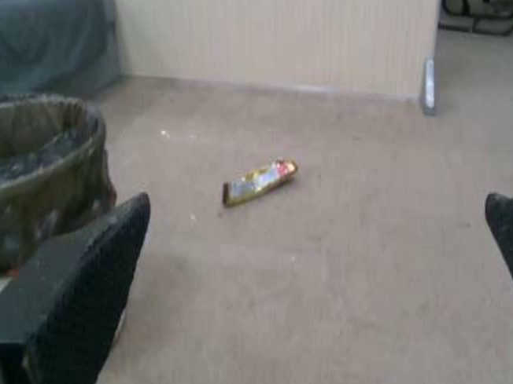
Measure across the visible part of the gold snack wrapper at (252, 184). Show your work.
True size ≈ 20.7 cm
Opposite edges: (222, 198), (296, 165)
Size in the image = √((296 − 222)² + (198 − 165)²) = 81 px
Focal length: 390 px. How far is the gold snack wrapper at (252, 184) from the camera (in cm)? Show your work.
Depth = focal length × true size / size in the image = 390 × 20.7 / 81 = 99.7 cm
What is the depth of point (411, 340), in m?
0.601
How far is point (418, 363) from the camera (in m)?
0.568
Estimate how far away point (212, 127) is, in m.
1.225
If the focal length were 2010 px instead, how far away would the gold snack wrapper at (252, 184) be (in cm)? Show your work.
Depth = focal length × true size / size in the image = 2010 × 20.7 / 81 = 513.7 cm
